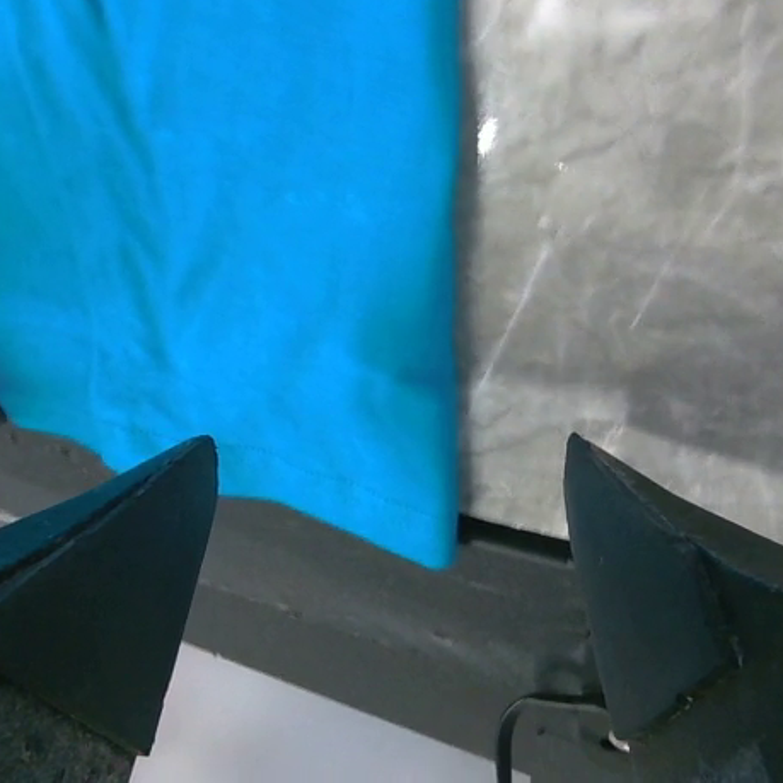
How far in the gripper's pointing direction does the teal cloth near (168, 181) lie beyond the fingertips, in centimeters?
I'd say 7.2 centimetres.
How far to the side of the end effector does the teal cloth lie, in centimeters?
It comes to 6.1 centimetres left.
